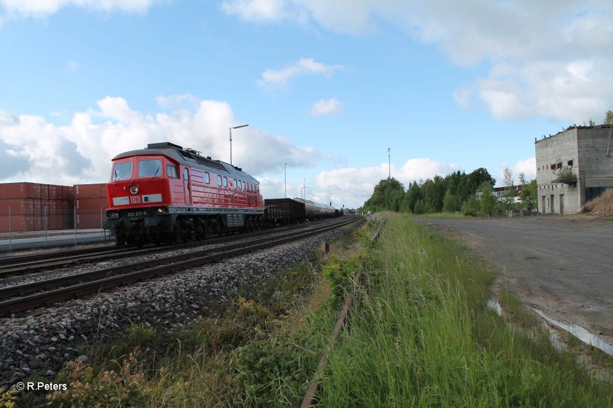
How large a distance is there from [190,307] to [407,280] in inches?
149

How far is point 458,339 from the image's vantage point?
2.83 metres

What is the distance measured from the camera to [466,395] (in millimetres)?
2160

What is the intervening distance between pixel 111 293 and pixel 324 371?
17.8 feet

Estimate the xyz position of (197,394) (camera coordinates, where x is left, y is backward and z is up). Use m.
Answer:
(0.87, -2.92, -1.53)

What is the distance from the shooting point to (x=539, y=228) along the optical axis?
20.7m

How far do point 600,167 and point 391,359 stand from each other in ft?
164

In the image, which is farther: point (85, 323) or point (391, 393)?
point (85, 323)

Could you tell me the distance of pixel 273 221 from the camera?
1271 inches

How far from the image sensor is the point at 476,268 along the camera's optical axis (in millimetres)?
8648

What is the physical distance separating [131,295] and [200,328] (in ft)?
5.16

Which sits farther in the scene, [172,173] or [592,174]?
[592,174]

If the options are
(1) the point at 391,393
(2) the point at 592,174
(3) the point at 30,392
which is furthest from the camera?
(2) the point at 592,174

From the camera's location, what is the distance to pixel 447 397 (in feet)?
7.13

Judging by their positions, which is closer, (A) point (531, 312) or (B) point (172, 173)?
(A) point (531, 312)

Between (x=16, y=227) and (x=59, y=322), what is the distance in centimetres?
3606

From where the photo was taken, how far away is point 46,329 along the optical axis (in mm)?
4535

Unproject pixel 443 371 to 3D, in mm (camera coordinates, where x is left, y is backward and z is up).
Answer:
(-918, -2426, -1118)

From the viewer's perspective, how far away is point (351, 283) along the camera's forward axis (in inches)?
195

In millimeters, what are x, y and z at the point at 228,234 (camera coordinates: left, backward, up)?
(4972, -23109, -1924)

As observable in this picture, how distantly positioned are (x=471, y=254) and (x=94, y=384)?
10694 millimetres

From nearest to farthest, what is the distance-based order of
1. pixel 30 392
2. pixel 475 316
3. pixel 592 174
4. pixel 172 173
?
1. pixel 30 392
2. pixel 475 316
3. pixel 172 173
4. pixel 592 174

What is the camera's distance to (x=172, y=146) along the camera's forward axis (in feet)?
50.7
